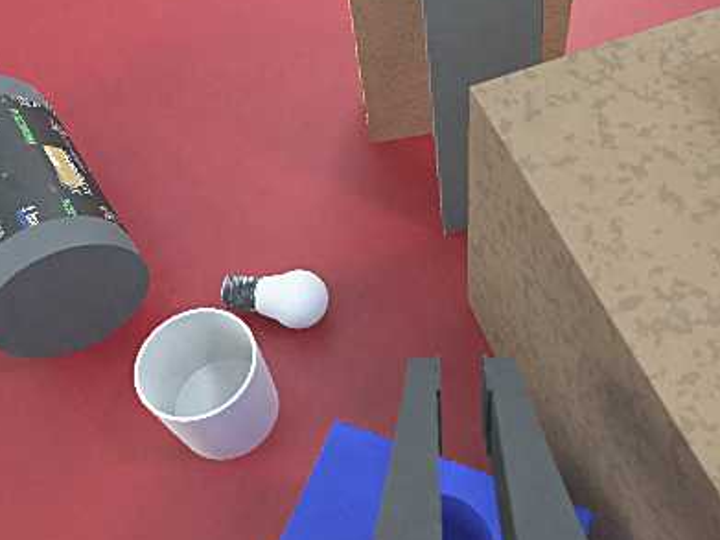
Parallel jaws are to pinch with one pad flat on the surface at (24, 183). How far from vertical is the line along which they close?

17°

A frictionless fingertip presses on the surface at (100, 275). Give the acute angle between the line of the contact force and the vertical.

90°

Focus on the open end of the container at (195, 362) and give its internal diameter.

1.5 inches

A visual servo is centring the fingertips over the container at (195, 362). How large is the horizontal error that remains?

3.6 inches

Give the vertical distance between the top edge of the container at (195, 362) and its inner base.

1.4 inches

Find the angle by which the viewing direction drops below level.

58°

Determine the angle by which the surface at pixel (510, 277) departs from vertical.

0°

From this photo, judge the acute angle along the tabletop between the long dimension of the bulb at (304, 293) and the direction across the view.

11°

